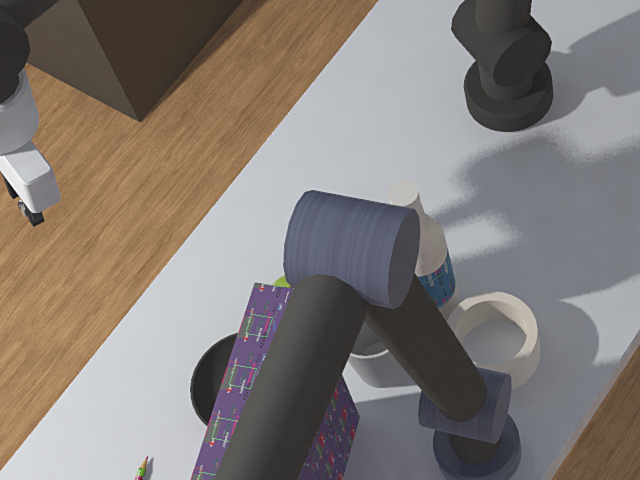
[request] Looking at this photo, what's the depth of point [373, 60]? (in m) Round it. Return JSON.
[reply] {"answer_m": 1.8}
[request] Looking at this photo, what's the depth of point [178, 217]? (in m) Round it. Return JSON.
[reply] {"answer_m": 2.5}
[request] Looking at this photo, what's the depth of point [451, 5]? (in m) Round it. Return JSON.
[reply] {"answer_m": 1.9}
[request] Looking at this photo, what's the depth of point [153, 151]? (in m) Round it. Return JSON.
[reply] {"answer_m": 2.6}
